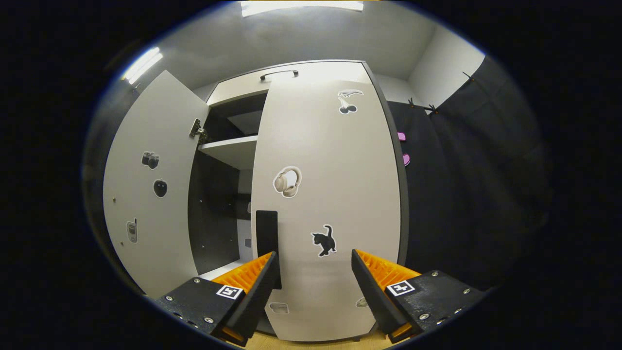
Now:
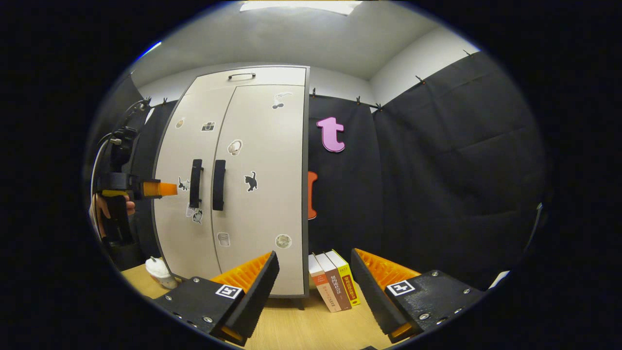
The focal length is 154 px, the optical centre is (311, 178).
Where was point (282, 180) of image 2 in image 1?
[376, 232]
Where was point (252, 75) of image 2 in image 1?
[294, 72]
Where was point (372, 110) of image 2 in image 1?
[427, 113]
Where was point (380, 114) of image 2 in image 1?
[437, 118]
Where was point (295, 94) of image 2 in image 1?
[365, 93]
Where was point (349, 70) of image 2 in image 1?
[385, 72]
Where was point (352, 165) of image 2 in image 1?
[421, 181]
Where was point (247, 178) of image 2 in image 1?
[318, 232]
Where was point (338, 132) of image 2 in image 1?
[400, 142]
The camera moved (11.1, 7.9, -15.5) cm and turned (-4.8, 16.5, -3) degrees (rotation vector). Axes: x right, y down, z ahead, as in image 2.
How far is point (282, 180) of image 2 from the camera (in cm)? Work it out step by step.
Match in image 1: (376, 232)
Lens distortion: too large to triangulate
Depth ≈ 41.1 cm
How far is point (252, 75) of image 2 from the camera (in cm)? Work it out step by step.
Match in image 1: (294, 72)
Lens distortion: too large to triangulate
Depth ≈ 44.6 cm
